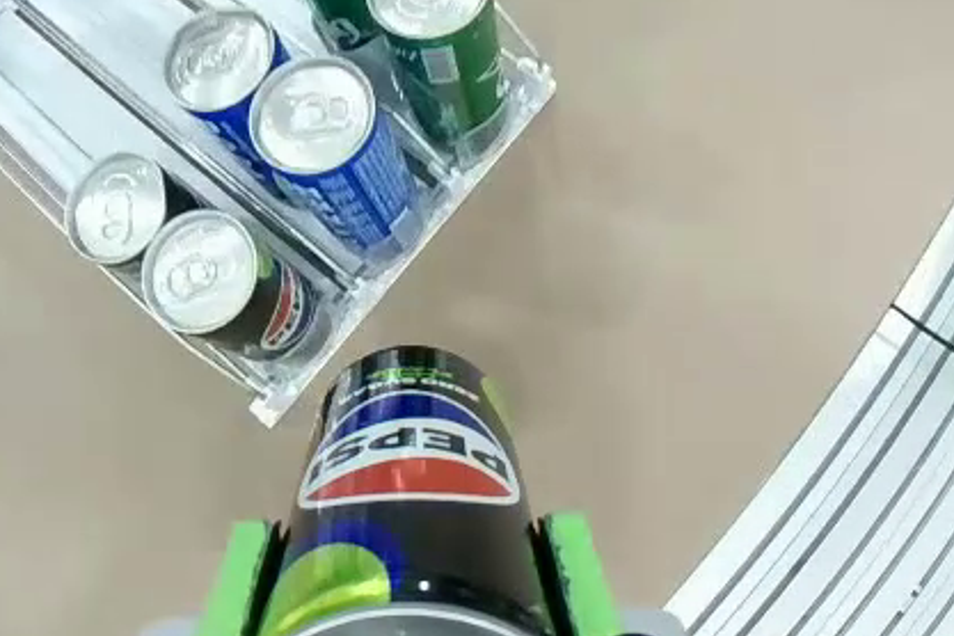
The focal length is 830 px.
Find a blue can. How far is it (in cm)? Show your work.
Pixel: (321, 129)
Opposite edges: (282, 186), (392, 135)
Size in pixels = sqrt((392 - 282)^2 + (186 - 135)^2) = 121 px
Actual size: about 4.9 cm
Depth = focal length * actual size / size in pixels = 830 * 4.9 / 121 = 33.6 cm
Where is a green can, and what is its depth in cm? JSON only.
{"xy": [433, 3], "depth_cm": 32.0}
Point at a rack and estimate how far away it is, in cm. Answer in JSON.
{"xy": [56, 78], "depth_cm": 51.0}
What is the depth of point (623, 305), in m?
0.42
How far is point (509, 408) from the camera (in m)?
0.42
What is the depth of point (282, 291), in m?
0.35
